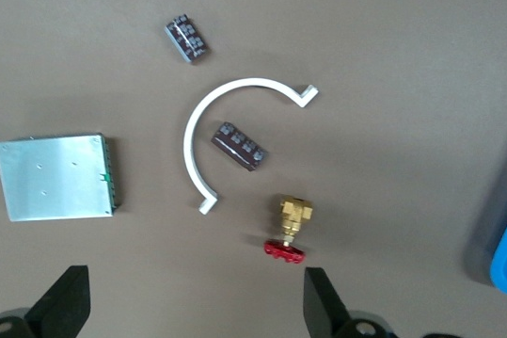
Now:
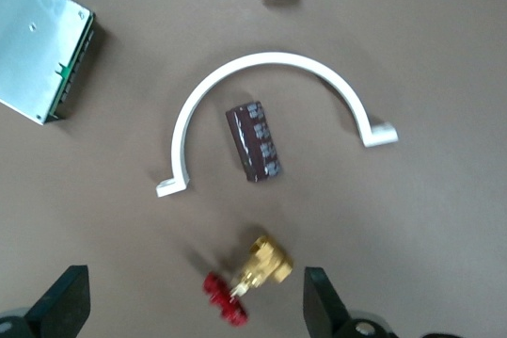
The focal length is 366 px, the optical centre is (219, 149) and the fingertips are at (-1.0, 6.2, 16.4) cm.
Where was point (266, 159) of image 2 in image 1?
[251, 152]
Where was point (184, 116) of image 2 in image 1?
[188, 157]
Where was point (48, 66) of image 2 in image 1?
[95, 180]
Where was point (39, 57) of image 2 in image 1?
[87, 178]
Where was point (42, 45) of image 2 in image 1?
[85, 170]
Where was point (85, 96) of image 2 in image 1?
[125, 184]
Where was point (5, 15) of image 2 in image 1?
[54, 167]
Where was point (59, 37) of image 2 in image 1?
[91, 159]
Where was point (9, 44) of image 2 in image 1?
[67, 181]
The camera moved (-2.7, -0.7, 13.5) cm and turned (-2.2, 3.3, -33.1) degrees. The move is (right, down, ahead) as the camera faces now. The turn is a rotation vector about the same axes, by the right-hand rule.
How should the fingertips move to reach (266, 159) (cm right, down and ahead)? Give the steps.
In image 1: (251, 152)
Lens distortion: small
Corrected for the turn = (251, 152) rotated by (2.2, -3.3, 33.1) degrees = (228, 150)
Shift in x = 228 - 266 = -38 px
Pixels from centre = 228 - 219 = 9 px
Depth = (focal length × move right - pixels from centre × move ahead) / shift = (366 × (-2.7) - 9 × 13.5) / (-38) = (-988.2 - 121.5) / (-38) = -1109.7 / (-38) = 29.2 cm
Right of the camera = (x - centre x) × depth / focal length = (266 - 219) × 29.2 / 366 = 3.7 cm
Down from the camera = (y - centre y) × depth / focal length = (159 - 149) × 29.2 / 366 = 0.8 cm
From the fingertips = (right, down, depth) - fingertips = (3.7, 0.8, 29.2) - (-1.0, 6.2, 16.4) = (4.7, -5.4, 12.8) cm
Between the fingers? no
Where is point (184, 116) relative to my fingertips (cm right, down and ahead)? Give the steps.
In image 1: (188, 157)
Lens distortion: small
Corrected for the turn = (188, 157) rotated by (2.2, -3.3, 33.1) degrees = (172, 119)
Shift in x = 172 - 184 = -12 px
Pixels from centre = 172 - 219 = -47 px
Depth = (focal length × move right - pixels from centre × move ahead) / shift = (366 × (-2.7) - (-47) × 13.5) / (-12) = (-988.2 - (-634.5)) / (-12) = -353.7 / (-12) = 29.5 cm
Right of the camera = (x - centre x) × depth / focal length = (184 - 219) × 29.5 / 366 = -2.8 cm
Down from the camera = (y - centre y) × depth / focal length = (116 - 149) × 29.5 / 366 = -2.7 cm
From the fingertips = (right, down, depth) - fingertips = (-2.8, -2.7, 29.5) - (-1.0, 6.2, 16.4) = (-1.8, -8.9, 13.1) cm
Between the fingers? no
